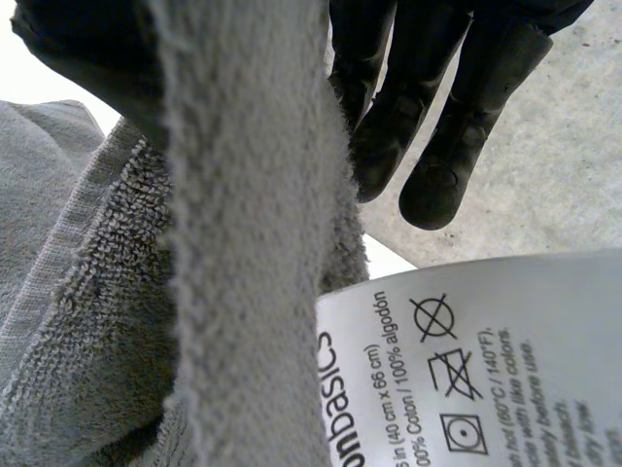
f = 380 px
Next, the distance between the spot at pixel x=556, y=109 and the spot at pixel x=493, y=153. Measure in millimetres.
96
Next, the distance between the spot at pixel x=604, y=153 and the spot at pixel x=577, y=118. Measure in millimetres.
58
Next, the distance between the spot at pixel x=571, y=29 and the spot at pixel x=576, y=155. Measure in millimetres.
166
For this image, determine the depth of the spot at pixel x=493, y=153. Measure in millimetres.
574
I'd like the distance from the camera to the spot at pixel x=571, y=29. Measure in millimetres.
507
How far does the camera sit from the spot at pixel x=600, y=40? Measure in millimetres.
494
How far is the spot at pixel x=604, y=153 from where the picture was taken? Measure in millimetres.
506
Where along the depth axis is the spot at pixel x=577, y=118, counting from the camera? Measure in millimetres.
516
